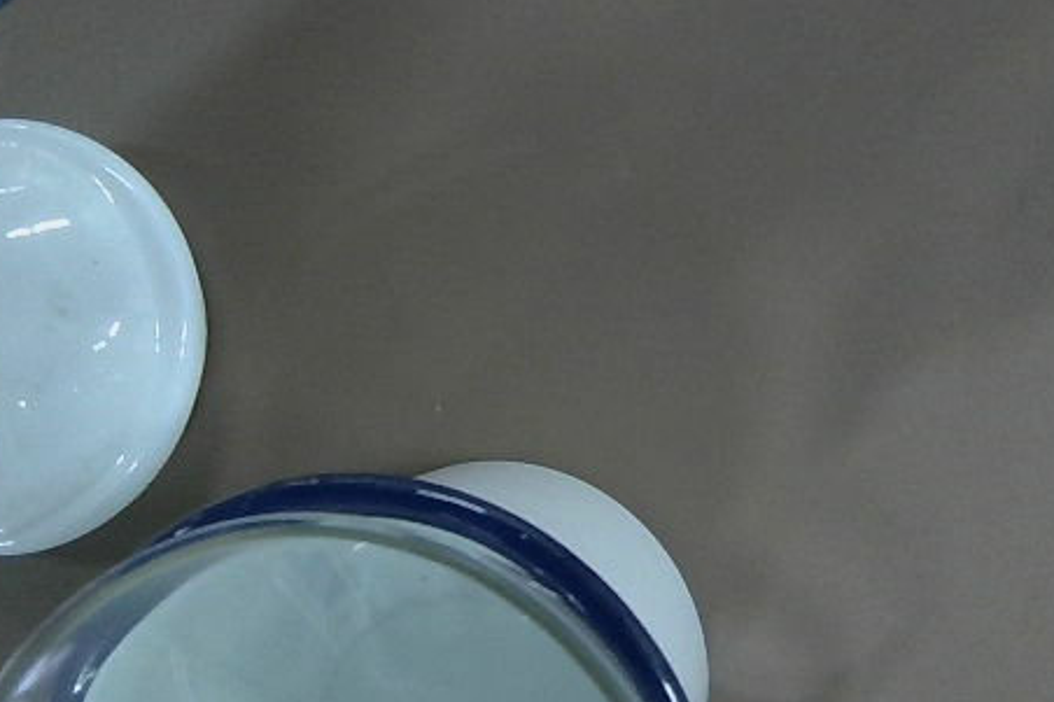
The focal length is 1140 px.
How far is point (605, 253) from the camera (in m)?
0.261
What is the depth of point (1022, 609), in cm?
24.8
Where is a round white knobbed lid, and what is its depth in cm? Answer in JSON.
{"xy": [19, 341], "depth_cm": 25.5}
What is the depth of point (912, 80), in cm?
25.4
